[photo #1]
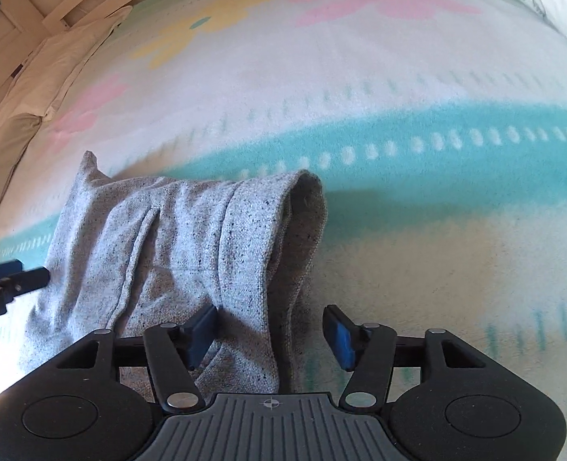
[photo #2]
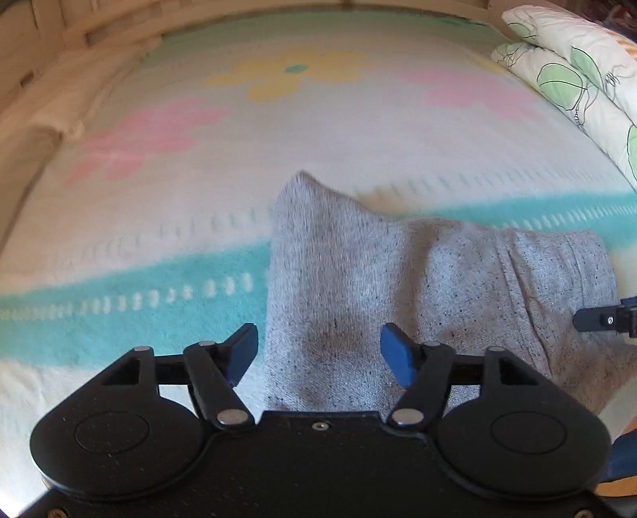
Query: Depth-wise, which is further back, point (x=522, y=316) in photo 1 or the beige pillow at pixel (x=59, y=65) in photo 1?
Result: Out of point (x=522, y=316) in photo 1 and the beige pillow at pixel (x=59, y=65) in photo 1, the one further from the camera is the beige pillow at pixel (x=59, y=65) in photo 1.
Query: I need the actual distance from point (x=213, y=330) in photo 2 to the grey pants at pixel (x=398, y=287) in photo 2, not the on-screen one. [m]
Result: From point (x=213, y=330) in photo 2 to the grey pants at pixel (x=398, y=287) in photo 2 it is 0.139 m.
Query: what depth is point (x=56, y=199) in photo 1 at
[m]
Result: From where the picture was taken, point (x=56, y=199) in photo 1 is about 0.351 m away.
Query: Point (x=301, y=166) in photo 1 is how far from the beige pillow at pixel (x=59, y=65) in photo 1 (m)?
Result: The distance of the beige pillow at pixel (x=59, y=65) in photo 1 from point (x=301, y=166) in photo 1 is about 0.976 m.
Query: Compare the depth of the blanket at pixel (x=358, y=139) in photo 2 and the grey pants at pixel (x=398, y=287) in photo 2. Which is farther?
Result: When the blanket at pixel (x=358, y=139) in photo 2 and the grey pants at pixel (x=398, y=287) in photo 2 are compared by camera distance, the farther is the blanket.
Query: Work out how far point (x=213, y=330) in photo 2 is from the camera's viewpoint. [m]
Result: Point (x=213, y=330) in photo 2 has a depth from the camera of 0.213 m.
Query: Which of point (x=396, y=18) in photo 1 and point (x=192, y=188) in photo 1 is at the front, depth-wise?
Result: Of point (x=396, y=18) in photo 1 and point (x=192, y=188) in photo 1, the lower depth value goes to point (x=192, y=188) in photo 1.
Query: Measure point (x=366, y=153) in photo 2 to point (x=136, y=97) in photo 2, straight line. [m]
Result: Taking depth into account, point (x=366, y=153) in photo 2 and point (x=136, y=97) in photo 2 are 0.567 m apart.
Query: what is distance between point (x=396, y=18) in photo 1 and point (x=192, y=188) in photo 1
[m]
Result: Measured in 3D, the distance from point (x=396, y=18) in photo 1 to point (x=192, y=188) in photo 1 is 0.337 m.
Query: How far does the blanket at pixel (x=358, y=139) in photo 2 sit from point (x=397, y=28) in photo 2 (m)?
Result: The actual distance between point (x=397, y=28) in photo 2 and the blanket at pixel (x=358, y=139) in photo 2 is close to 0.720 m.
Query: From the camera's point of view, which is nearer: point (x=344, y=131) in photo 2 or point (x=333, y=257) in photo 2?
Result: Comparing how far point (x=344, y=131) in photo 2 and point (x=333, y=257) in photo 2 are from the camera, the nearer is point (x=333, y=257) in photo 2.
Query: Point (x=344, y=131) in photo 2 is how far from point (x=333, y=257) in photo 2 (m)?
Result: The segment joining point (x=333, y=257) in photo 2 and point (x=344, y=131) in photo 2 has a length of 0.236 m.
